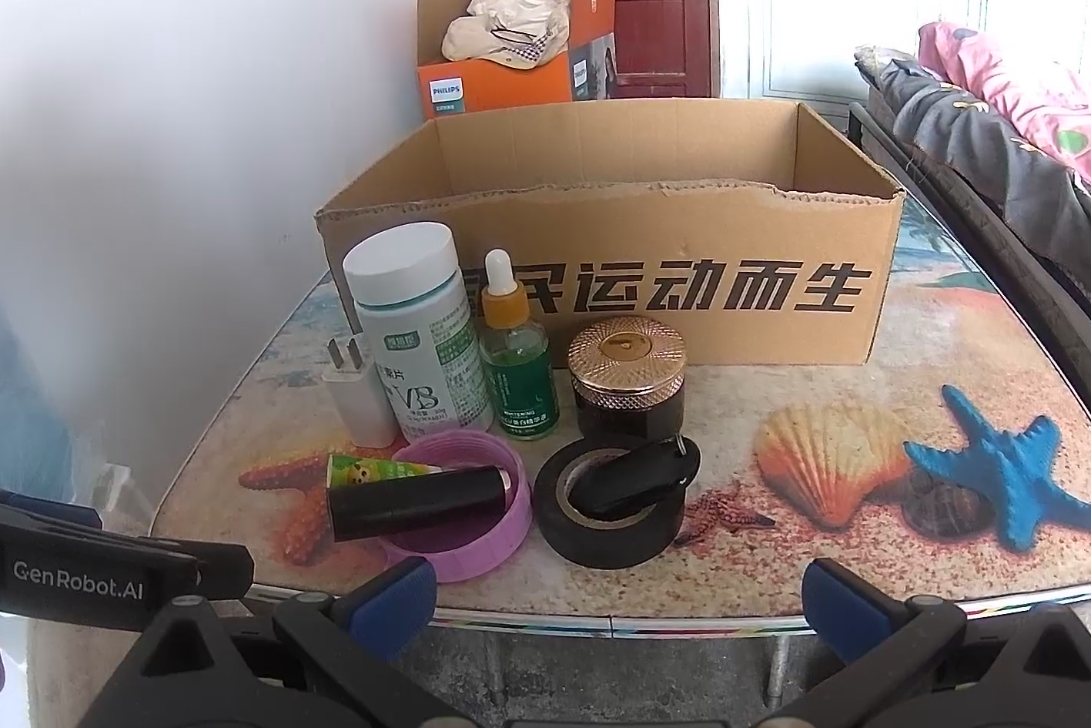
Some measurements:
### To help someone find the white pill bottle near (x=406, y=283), should I tell them to look right of the tape roll in the image?
No.

### If a text caption were centered exactly between the white pill bottle near (x=406, y=283) and the gold-lidded jar, on which side of the caption would the white pill bottle near (x=406, y=283) be: left or right?
Left.

### Is a small rightward camera yaw a good way to centre the cardboard box near (x=739, y=223)?
Yes.

### In pixel coordinates with the origin at the top-left and y increasing downward, which has the smaller y value: the dropper bottle near (x=513, y=341) or the tape roll?
The dropper bottle.

